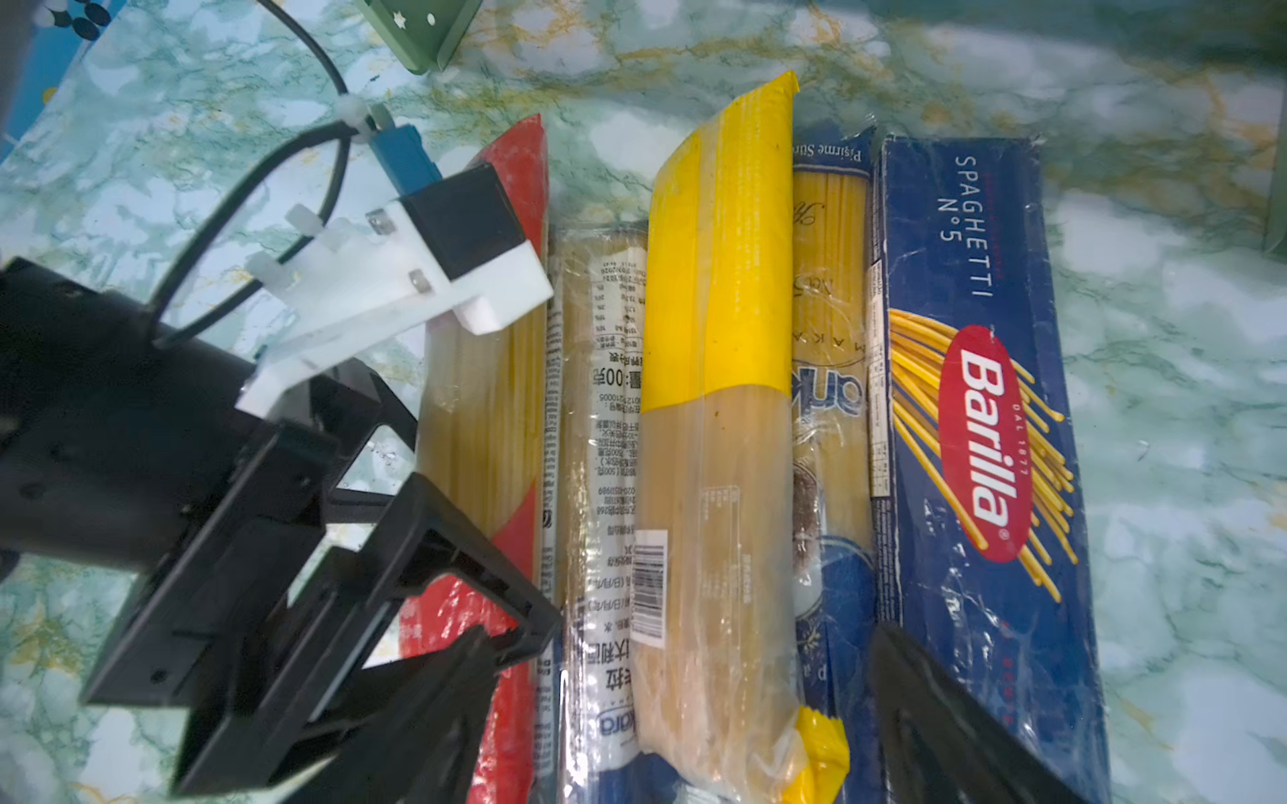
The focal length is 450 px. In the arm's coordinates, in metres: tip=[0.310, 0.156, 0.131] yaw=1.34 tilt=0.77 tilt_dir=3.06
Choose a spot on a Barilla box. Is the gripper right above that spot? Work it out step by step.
Barilla box: at (976, 484)
Going straight down, the gripper lands at: (699, 606)
Gap right in the picture ≈ 0.099 m
Gap up in the picture ≈ 0.038 m
Picture right, in the arm's axes = (cos(yaw), sin(yaw)) = (cos(1.34), sin(1.34)) = (0.229, 0.973)
Picture up, in the arm's axes = (-sin(yaw), cos(yaw)) = (-0.973, 0.229)
Move = gap right · picture right + gap up · picture up = 0.099 · (0.229, 0.973) + 0.038 · (-0.973, 0.229) = (-0.014, 0.105) m
Goal = tip + move = (0.310, 0.156) + (-0.014, 0.105) = (0.296, 0.261) m
Distance to move = √((-0.014)² + 0.105²) = 0.106 m
Lined up (within 0.02 m)? 0.106 ≥ 0.02, so no
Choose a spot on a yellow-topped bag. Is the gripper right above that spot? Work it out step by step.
Yellow-topped bag: at (712, 626)
Going straight down, the gripper lands at: (699, 606)
Gap right in the picture ≈ 0.004 m
Gap up in the picture ≈ -0.005 m
Picture right, in the arm's axes = (cos(yaw), sin(yaw)) = (cos(1.34), sin(1.34)) = (0.229, 0.973)
Picture up, in the arm's axes = (-sin(yaw), cos(yaw)) = (-0.973, 0.229)
Move = gap right · picture right + gap up · picture up = 0.004 · (0.229, 0.973) + (-0.005) · (-0.973, 0.229) = (0.006, 0.003) m
Goal = tip + move = (0.310, 0.156) + (0.006, 0.003) = (0.316, 0.159) m
Distance to move = √(0.006² + 0.003²) = 0.007 m
Lined up (within 0.02 m)? 0.007 < 0.02, so yes
